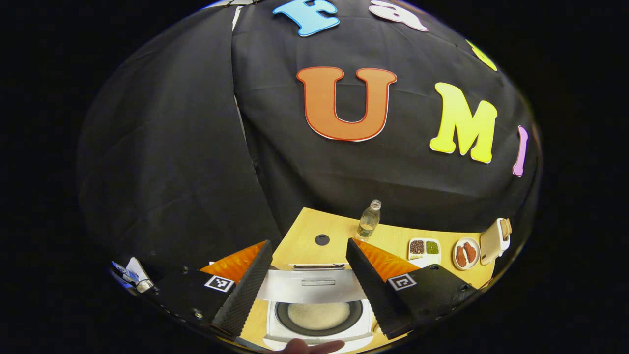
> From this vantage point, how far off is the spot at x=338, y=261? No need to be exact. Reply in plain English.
About 17 inches.
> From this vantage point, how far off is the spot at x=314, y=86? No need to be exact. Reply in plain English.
About 17 inches.
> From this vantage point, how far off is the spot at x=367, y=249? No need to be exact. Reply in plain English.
About 5 inches.
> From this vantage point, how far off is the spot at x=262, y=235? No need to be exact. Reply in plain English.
About 33 inches.
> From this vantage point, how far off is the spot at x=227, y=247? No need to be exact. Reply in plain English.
About 26 inches.
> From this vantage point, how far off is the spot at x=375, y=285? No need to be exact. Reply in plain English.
About 3 inches.
